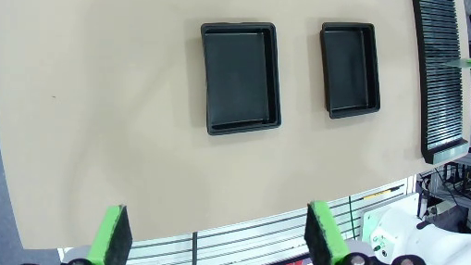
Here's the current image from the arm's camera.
> To reach the black tray at pixel (241, 50), which way would the long black ribbed rack at pixel (442, 141) need to slide across the image, right or left?
Left.
> Considering only width, is the black tray at pixel (241, 50) narrow enough to pass between fingers opened to 30 cm?
Yes.
> In this photo, which way must the long black ribbed rack at pixel (442, 141) travel vertically to reach the black tray at pixel (241, 50): up or down?
Up.
